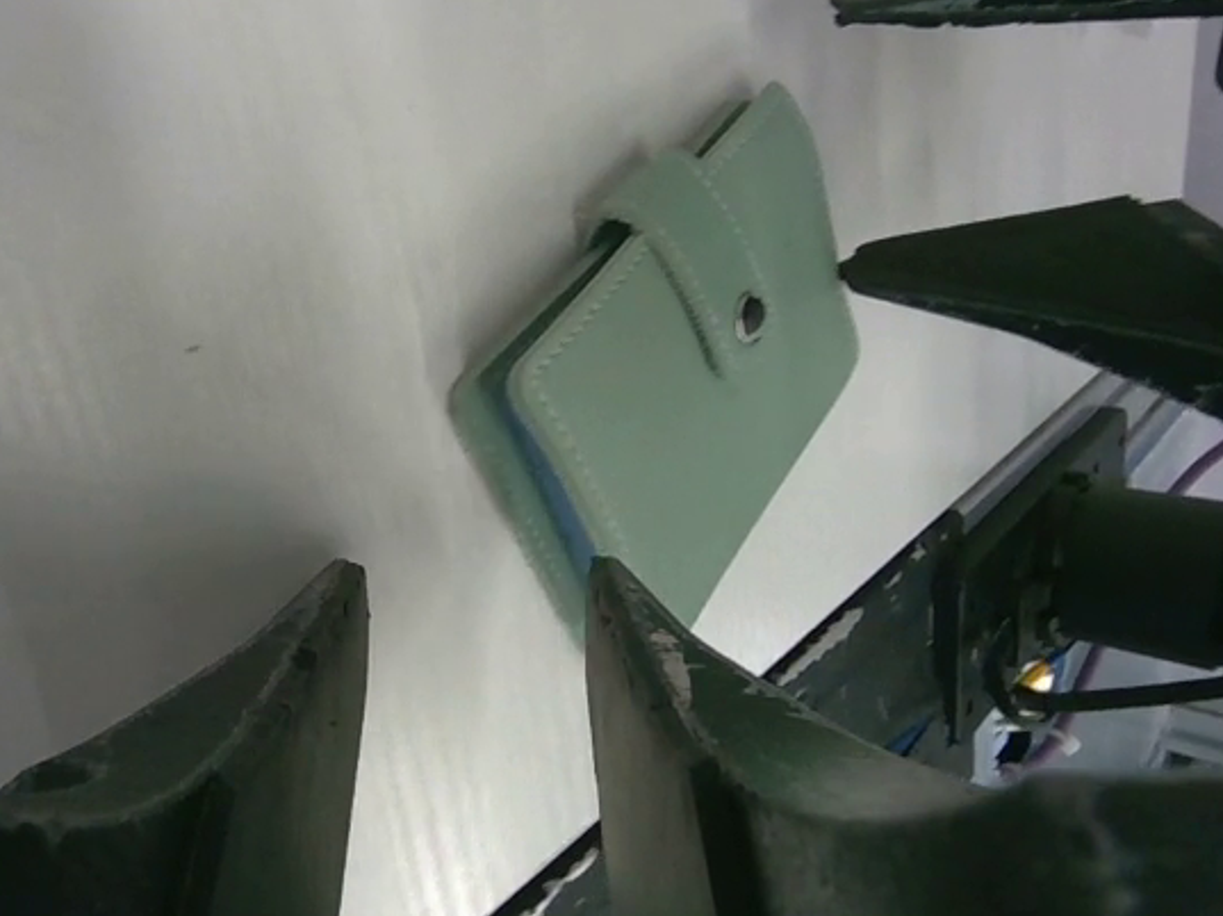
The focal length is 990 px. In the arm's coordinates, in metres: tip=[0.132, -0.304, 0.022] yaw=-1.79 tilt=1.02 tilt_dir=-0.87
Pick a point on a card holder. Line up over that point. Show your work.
Card holder: at (643, 406)
Where the gripper would land: (408, 566)
Gap right in the image: about 0.040 m
Gap up in the image: about 0.024 m
Image right, in the arm's axes = (cos(yaw), sin(yaw)) = (cos(-1.79), sin(-1.79)) = (-0.217, -0.976)
Image up, in the arm's axes = (-sin(yaw), cos(yaw)) = (0.976, -0.217)
Move = gap right * image right + gap up * image up = 0.040 * (-0.217, -0.976) + 0.024 * (0.976, -0.217) = (0.015, -0.044) m
New position = tip + move = (0.132, -0.304) + (0.015, -0.044) = (0.147, -0.348) m
Length of the move = sqrt(0.015^2 + (-0.044)^2) = 0.046 m
Lined up before the move (within 0.02 m)? 0.046 >= 0.02, so no
